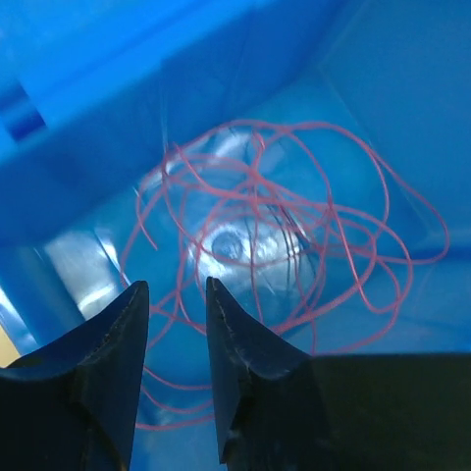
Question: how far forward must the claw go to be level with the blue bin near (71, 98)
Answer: about 0.030 m

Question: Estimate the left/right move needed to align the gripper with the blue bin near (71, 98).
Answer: left by 0.032 m

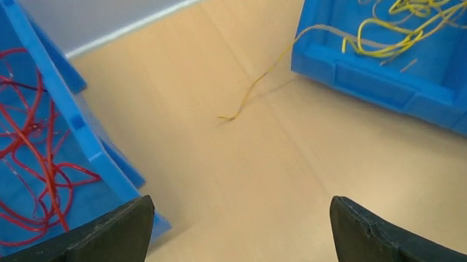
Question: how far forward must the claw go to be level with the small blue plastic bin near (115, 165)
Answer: about 0.055 m

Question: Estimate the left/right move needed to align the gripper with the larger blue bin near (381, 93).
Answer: right by 0.118 m

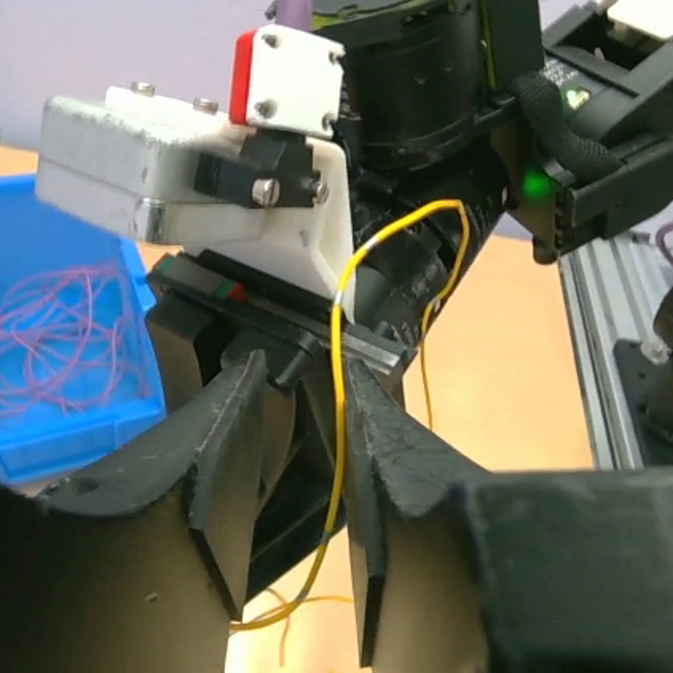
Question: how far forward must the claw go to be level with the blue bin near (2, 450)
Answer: about 0.081 m

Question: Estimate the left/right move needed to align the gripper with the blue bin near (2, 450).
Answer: left by 0.186 m

